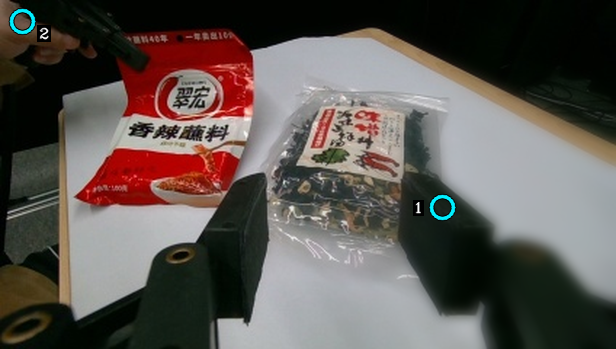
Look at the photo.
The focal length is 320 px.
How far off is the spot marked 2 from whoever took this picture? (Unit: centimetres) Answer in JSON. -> {"value_cm": 30.5}
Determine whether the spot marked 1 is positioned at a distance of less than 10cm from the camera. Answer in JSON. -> {"value": true}
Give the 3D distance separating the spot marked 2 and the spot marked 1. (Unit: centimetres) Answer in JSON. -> {"value_cm": 41.6}
